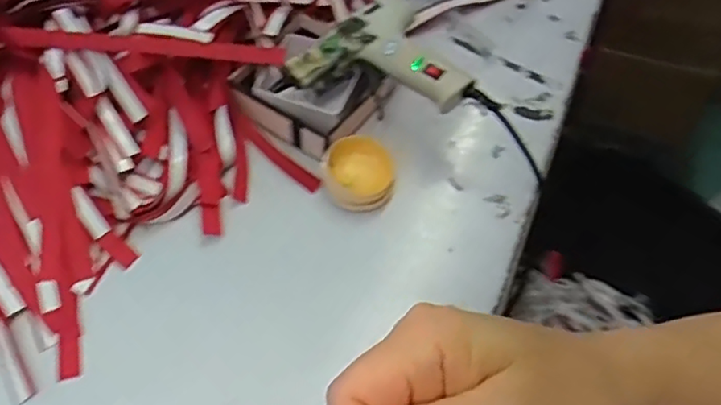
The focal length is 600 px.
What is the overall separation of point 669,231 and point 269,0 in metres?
0.63

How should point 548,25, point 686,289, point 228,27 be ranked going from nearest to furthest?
point 228,27, point 548,25, point 686,289

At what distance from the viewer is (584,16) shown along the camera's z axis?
1.899 ft

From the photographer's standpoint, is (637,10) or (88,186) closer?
(88,186)

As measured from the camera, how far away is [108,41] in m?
0.47

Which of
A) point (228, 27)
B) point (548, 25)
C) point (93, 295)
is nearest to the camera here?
point (93, 295)

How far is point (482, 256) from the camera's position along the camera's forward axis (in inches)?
17.38

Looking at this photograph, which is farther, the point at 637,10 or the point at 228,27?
the point at 637,10

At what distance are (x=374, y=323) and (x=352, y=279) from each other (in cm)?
3.6

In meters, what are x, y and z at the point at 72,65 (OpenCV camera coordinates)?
(-0.232, -0.110, 0.460)

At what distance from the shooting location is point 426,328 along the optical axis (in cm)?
19.5

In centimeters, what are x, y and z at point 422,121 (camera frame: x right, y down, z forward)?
(5.2, -6.9, 51.0)

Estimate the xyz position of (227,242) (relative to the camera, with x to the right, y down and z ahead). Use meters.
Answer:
(-0.099, 0.030, 0.433)

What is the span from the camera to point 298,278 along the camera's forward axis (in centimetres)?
42.4

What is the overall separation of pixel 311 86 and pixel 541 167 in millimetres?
189

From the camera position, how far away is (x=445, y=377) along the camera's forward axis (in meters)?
0.19

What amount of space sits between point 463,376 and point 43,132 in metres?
0.38

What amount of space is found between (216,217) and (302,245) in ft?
0.22

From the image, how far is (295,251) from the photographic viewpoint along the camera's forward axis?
1.428 feet

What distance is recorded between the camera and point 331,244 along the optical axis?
44.0 centimetres

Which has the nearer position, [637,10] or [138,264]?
[138,264]

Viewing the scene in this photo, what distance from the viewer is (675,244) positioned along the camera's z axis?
85.4cm

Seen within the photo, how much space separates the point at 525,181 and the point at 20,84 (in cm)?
39.5
